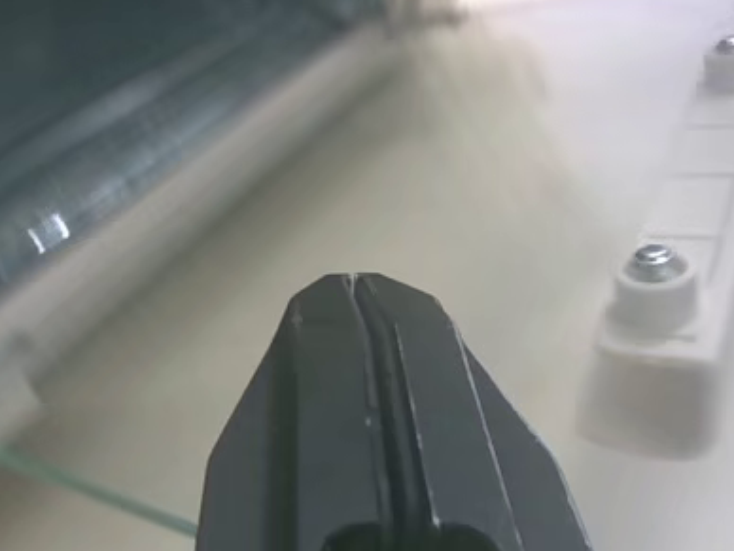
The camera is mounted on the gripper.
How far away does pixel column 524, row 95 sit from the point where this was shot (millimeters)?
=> 325 mm
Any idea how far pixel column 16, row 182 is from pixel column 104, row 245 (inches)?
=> 1.6 in
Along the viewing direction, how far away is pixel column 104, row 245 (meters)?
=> 0.188 m
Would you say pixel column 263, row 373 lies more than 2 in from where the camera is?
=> yes
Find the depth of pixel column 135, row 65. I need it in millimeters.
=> 264 mm
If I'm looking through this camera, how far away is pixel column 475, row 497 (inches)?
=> 2.4 in
